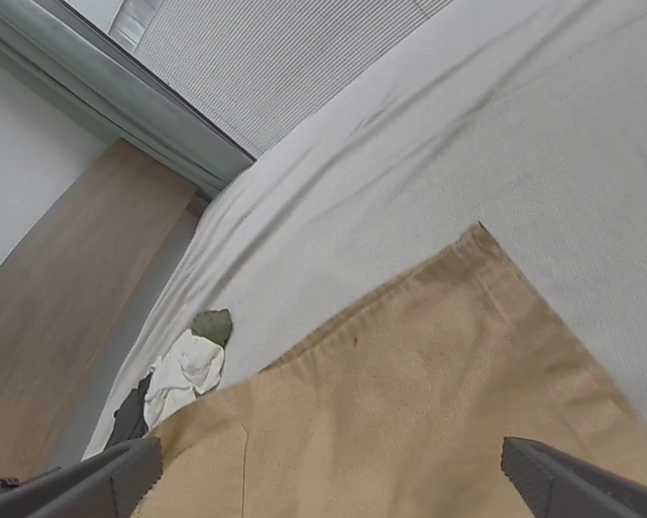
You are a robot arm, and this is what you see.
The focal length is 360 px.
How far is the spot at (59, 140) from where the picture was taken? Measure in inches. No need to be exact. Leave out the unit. 47
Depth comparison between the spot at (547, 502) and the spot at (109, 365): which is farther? spot at (109, 365)
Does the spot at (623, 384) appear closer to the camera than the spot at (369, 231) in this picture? yep
